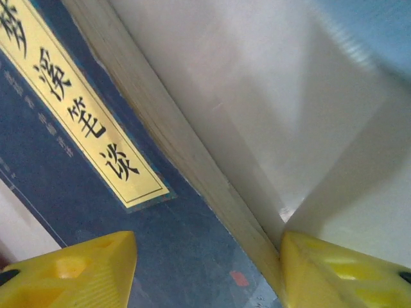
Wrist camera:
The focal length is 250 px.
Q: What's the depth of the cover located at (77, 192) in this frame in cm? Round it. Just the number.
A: 12
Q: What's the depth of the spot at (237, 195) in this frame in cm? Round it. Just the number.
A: 9
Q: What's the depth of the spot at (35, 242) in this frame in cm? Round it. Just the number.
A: 19
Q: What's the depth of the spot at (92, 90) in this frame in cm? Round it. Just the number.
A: 8
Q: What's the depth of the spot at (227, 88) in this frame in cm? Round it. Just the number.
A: 7
